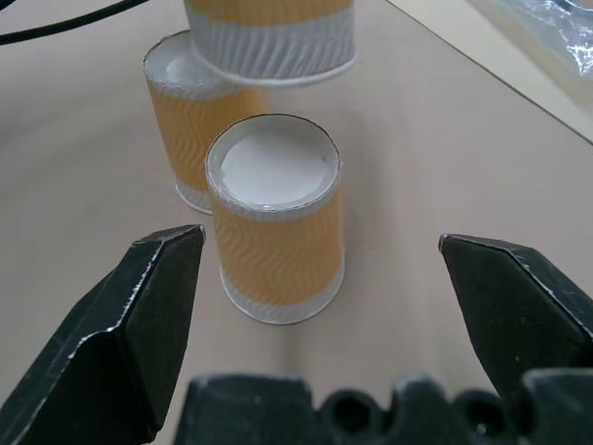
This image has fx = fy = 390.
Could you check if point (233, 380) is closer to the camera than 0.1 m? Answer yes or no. yes
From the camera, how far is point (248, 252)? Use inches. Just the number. 6.3
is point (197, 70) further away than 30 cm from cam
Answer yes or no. no
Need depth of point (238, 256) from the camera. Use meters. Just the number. 0.165
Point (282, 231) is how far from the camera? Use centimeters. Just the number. 14.7
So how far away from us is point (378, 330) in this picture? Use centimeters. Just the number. 19.5
